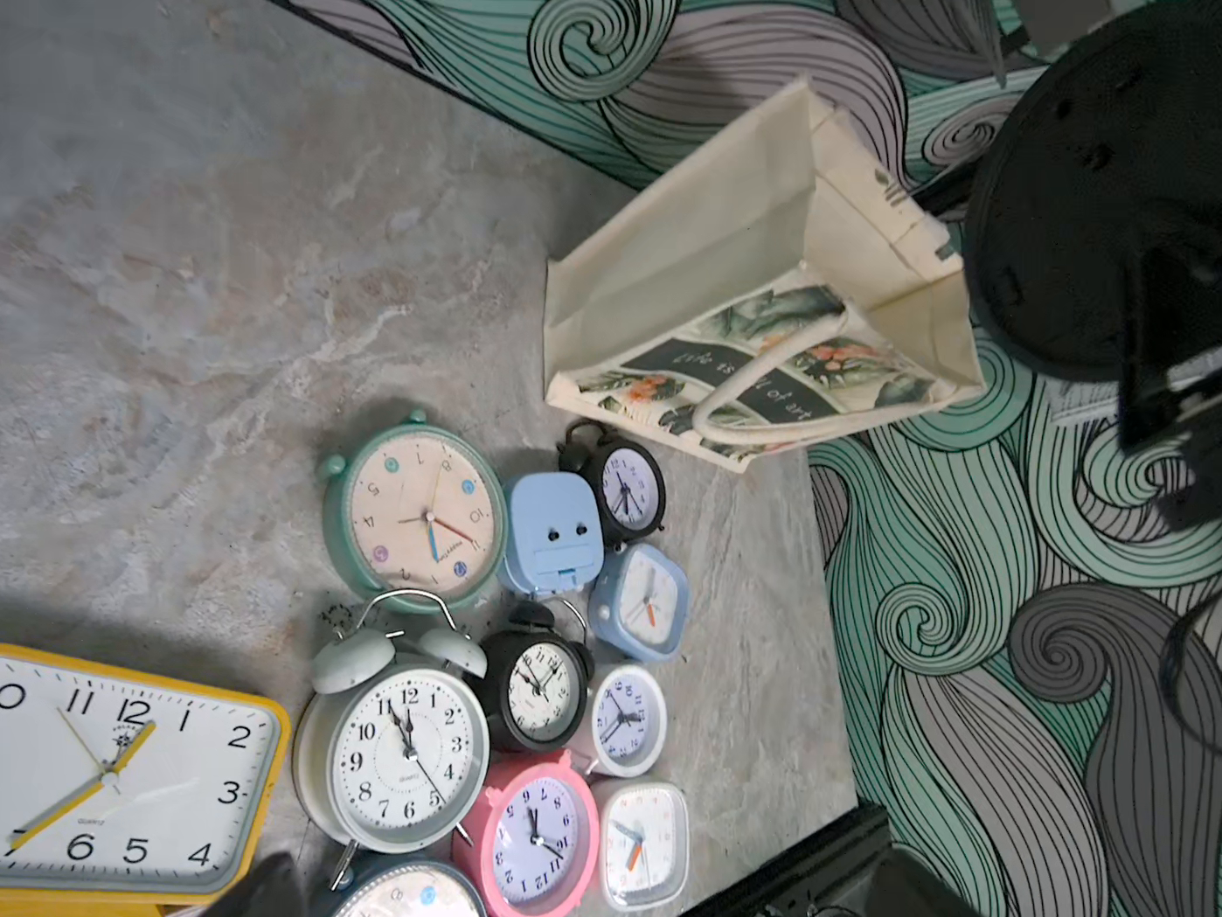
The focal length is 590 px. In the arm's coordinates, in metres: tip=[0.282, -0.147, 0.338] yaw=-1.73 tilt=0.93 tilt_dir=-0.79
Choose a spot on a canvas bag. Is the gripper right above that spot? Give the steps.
Canvas bag: pixel (711, 262)
Going straight down, the gripper lands at: (243, 740)
Gap right in the image ≈ 0.225 m
Gap up in the image ≈ 0.294 m
Image right, in the arm's axes = (cos(yaw), sin(yaw)) = (cos(-1.73), sin(-1.73)) = (-0.159, -0.987)
Image up, in the arm's axes = (-sin(yaw), cos(yaw)) = (0.987, -0.159)
Move = gap right × image right + gap up × image up = 0.225 × (-0.159, -0.987) + 0.294 × (0.987, -0.159) = (0.254, -0.269) m
Goal = tip + move = (0.282, -0.147) + (0.254, -0.269) = (0.536, -0.416) m
Distance to move = √(0.254² + (-0.269)²) = 0.370 m
Lined up (within 0.02 m)? 0.370 ≥ 0.02, so no
